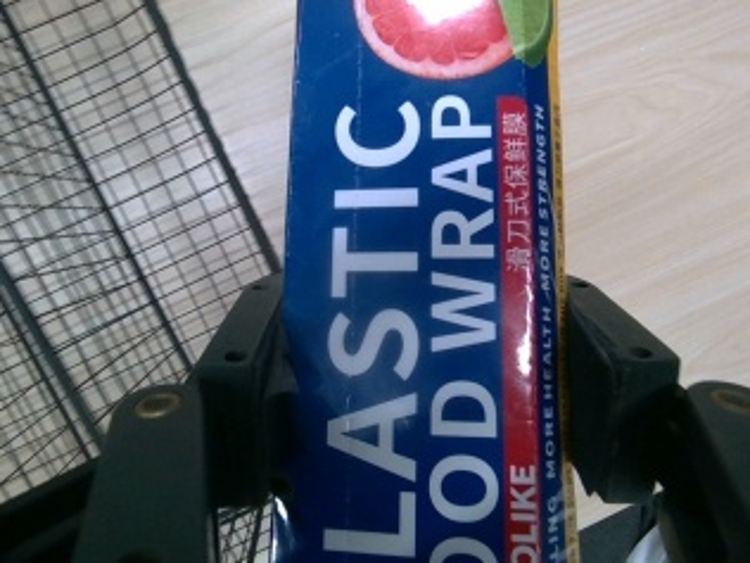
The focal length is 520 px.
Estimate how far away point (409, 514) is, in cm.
7.7
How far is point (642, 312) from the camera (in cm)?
32.9
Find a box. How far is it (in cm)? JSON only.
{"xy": [428, 302], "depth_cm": 8.1}
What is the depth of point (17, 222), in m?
0.273
